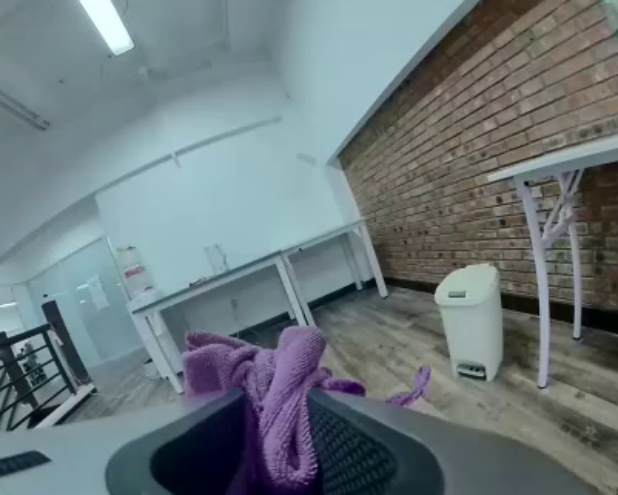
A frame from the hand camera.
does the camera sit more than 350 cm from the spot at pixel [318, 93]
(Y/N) N
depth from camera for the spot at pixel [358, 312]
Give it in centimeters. Its depth is about 194.2 cm.
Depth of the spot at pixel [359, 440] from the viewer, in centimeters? The camera is 6.4 cm from the spot at pixel [359, 440].
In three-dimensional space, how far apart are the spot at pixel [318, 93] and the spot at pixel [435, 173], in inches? About 51.2 in.
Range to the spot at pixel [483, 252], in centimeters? Roughly 122.0 cm from the viewpoint.
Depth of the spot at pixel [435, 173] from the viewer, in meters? Roughly 1.375 m.
